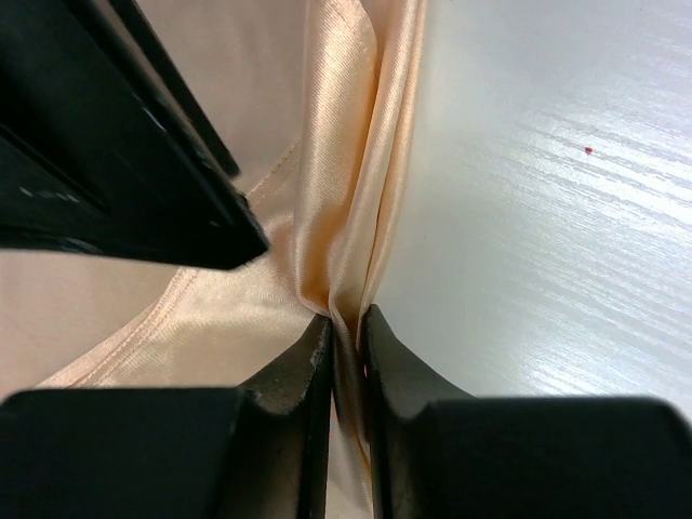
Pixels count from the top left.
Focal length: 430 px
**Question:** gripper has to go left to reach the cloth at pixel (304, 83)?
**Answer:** Yes

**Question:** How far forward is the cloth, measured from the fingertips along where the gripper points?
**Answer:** About 0.06 metres

